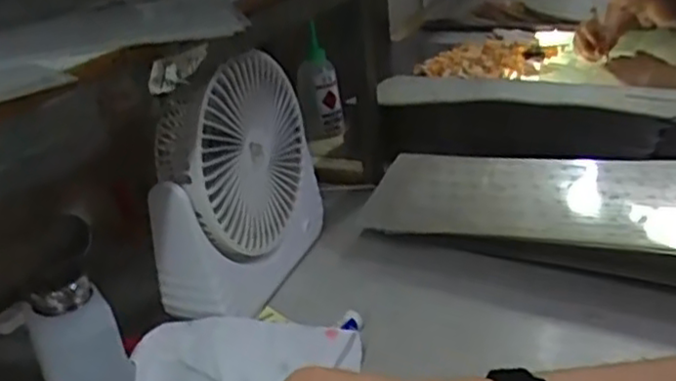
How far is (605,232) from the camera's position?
55.9 cm

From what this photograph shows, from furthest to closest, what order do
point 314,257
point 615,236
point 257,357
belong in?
point 314,257 → point 615,236 → point 257,357

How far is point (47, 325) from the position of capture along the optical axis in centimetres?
48.5

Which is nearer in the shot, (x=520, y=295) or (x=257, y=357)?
(x=257, y=357)

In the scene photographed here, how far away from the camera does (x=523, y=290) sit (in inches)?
23.19

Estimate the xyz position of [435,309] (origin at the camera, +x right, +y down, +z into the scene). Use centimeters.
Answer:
(8.1, 9.9, 59.0)

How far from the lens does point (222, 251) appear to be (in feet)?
1.810

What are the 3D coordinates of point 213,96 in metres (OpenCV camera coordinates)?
(-0.093, -0.070, 0.525)

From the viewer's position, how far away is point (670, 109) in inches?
29.43

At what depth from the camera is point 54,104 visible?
346 mm

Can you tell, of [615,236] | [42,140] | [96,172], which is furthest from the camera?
[96,172]

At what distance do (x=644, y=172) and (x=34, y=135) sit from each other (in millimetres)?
511

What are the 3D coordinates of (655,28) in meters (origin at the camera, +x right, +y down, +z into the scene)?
(0.656, -0.333, 1.454)

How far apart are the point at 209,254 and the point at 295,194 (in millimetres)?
128

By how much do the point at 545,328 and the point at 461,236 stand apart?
109 millimetres

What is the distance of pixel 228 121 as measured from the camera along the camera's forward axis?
548 millimetres

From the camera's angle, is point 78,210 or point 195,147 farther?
point 78,210

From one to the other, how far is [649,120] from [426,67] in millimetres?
592

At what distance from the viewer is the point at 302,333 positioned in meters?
0.517

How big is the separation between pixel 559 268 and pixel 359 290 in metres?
0.173

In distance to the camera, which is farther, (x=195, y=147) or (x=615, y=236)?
(x=615, y=236)

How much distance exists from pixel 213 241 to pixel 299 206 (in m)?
0.127

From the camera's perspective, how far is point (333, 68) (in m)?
0.953
